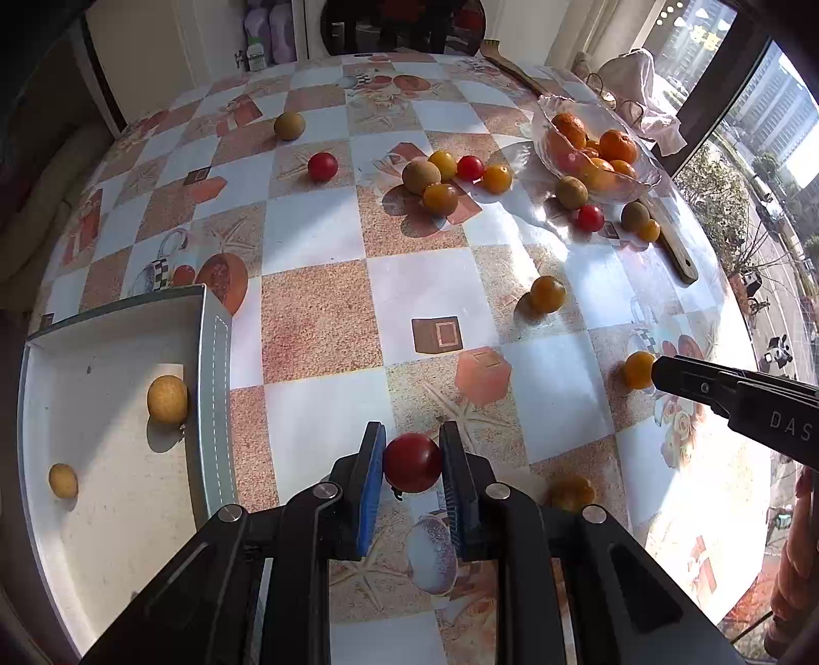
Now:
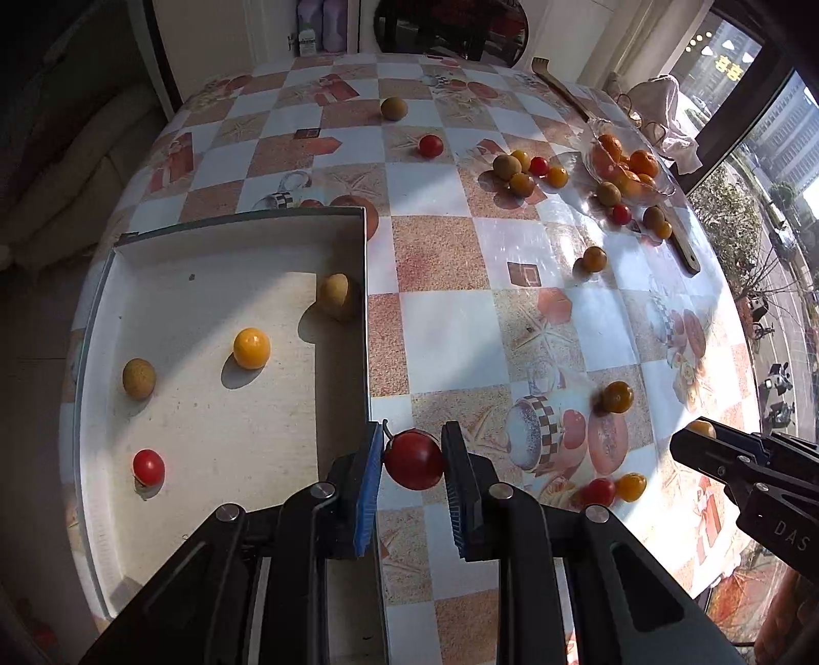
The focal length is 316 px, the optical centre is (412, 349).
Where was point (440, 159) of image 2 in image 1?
[336, 181]
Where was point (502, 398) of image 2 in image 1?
[399, 516]
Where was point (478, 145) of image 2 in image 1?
[390, 152]
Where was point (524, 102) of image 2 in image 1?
[465, 89]
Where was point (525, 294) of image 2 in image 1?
[436, 366]
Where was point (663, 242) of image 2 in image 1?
[650, 246]
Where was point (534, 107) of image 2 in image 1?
[476, 94]
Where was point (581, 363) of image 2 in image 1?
[521, 453]
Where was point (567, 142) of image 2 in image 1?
[517, 131]
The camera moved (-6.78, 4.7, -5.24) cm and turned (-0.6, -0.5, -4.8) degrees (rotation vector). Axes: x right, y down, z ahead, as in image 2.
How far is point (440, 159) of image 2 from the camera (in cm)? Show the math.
In image 1: (336, 181)
Lens distortion: too large to triangulate
Estimated depth ≈ 25.0 cm
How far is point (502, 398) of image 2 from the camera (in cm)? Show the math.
In image 1: (399, 516)
Lens distortion: too large to triangulate
Estimated depth ≈ 18.9 cm
